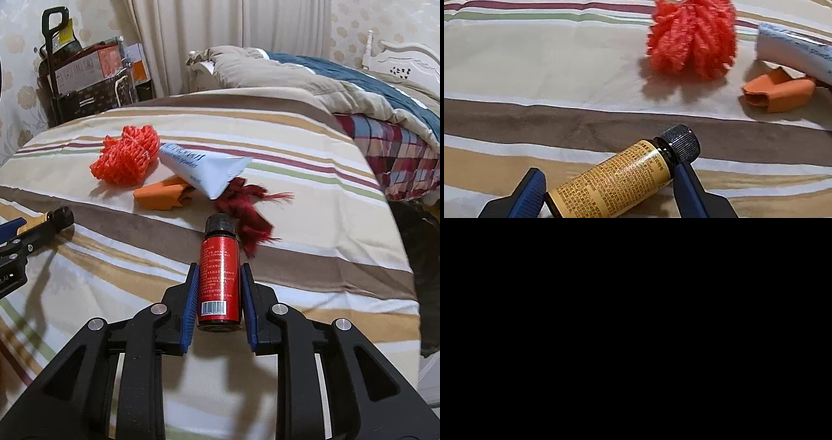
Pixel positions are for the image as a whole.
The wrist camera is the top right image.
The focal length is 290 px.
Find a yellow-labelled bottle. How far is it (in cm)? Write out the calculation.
Position in the image: (615, 190)
Edge pixels: (613, 156), (639, 203)
Span in the image = √((639 − 613)² + (203 − 156)²) = 54 px
Real span ≈ 2.2 cm
Distance = focal length × real span ÷ span in the image = 290 × 2.2 ÷ 54 = 11.8 cm
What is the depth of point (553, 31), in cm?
22.4
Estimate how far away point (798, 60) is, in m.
0.166
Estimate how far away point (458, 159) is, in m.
0.144
